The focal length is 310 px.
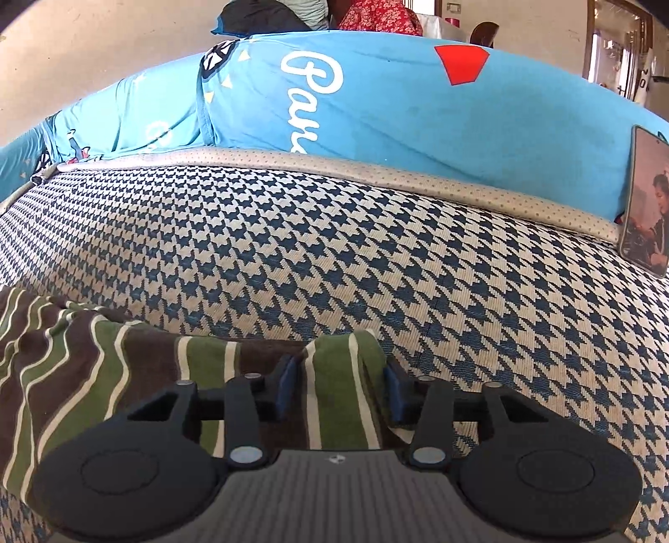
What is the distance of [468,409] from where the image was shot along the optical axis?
3.23 inches

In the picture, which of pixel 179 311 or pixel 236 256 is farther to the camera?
pixel 236 256

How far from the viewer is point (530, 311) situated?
0.613 feet

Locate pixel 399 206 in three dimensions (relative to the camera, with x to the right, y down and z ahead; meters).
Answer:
(0.058, -0.078, 0.280)

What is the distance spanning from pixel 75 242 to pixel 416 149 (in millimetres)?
428

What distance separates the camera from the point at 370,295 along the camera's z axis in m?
0.205

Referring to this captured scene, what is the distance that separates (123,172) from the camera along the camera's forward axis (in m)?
0.428

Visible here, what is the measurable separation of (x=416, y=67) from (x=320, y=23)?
1229 mm

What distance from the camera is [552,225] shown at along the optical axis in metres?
0.261

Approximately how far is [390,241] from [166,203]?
261 millimetres

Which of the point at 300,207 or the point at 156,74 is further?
the point at 156,74

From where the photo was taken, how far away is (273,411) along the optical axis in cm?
8.7

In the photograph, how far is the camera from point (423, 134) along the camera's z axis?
0.300m

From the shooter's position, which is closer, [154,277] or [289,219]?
[154,277]

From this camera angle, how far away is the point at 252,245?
0.813 ft

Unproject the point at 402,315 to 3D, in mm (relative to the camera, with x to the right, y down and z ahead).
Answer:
(42, 16, 193)

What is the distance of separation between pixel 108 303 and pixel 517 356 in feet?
1.031

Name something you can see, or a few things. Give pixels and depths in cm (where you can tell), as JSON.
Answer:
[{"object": "houndstooth seat cover", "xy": [376, 251], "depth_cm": 23.5}, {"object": "phone", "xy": [646, 201]}]
